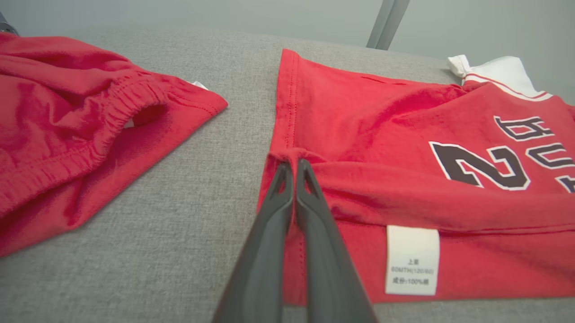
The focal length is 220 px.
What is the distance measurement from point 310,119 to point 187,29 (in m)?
0.253

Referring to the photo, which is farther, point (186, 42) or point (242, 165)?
point (186, 42)

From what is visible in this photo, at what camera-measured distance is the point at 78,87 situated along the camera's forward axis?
123 millimetres

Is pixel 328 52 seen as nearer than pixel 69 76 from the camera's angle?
No

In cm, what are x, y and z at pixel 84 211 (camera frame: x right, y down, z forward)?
(-10.9, 3.1, 11.1)

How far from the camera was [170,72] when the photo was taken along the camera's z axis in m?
0.212

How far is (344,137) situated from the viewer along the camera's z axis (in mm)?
173

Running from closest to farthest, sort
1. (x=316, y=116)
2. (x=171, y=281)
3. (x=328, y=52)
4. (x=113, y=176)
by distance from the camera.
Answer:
(x=171, y=281)
(x=113, y=176)
(x=316, y=116)
(x=328, y=52)

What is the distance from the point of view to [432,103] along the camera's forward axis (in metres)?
0.217

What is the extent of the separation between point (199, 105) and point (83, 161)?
3.14 inches

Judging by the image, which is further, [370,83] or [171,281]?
[370,83]

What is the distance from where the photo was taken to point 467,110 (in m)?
0.199

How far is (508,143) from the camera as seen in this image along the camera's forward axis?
0.188m

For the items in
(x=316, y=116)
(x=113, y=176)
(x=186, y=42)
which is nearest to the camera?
(x=113, y=176)

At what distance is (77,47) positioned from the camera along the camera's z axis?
152 mm

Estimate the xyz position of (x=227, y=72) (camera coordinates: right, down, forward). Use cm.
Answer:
(-6.3, -8.4, 22.3)

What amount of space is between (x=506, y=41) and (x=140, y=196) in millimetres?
994

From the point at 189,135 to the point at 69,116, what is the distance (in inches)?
2.58

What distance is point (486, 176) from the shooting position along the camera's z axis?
0.167 meters

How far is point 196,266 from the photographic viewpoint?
0.108 m

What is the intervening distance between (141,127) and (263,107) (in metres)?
0.092

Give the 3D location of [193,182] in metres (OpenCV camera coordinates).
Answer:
(-0.059, 0.018, 0.136)

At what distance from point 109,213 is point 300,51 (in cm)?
26.3
